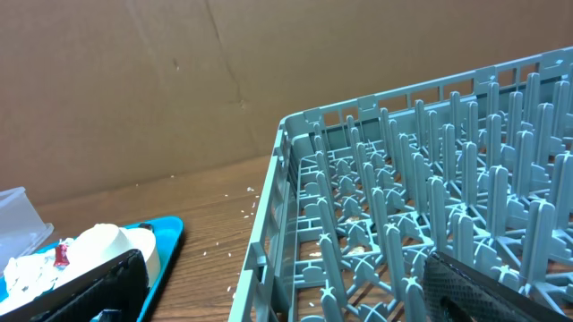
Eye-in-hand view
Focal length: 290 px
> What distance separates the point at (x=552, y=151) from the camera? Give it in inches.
14.2 inches
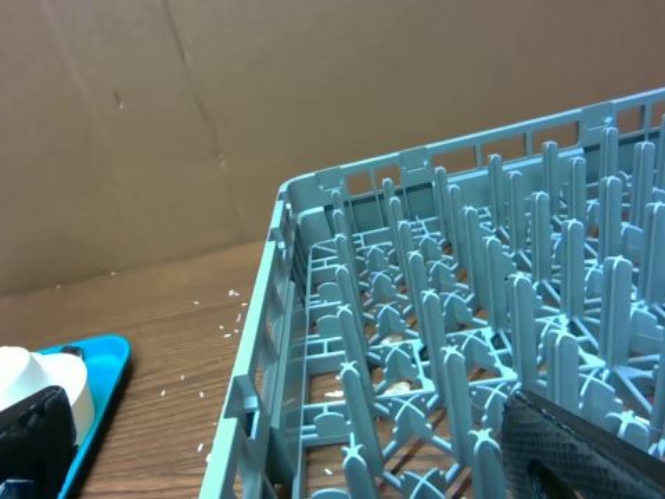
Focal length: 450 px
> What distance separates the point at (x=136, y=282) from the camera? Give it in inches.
24.0 inches
